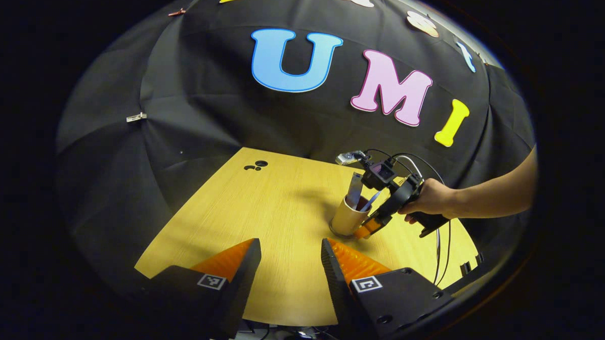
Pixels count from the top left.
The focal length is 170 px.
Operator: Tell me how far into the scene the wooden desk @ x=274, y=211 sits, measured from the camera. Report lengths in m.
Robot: 0.429 metres.
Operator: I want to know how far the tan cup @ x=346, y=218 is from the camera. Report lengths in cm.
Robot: 36.9 centimetres.
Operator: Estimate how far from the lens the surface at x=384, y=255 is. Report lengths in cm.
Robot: 33.8 centimetres.
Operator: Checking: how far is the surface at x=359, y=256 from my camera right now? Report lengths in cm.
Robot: 10.7 centimetres.
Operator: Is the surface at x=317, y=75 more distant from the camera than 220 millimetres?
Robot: Yes.
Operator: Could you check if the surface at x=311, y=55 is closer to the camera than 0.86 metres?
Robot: Yes.
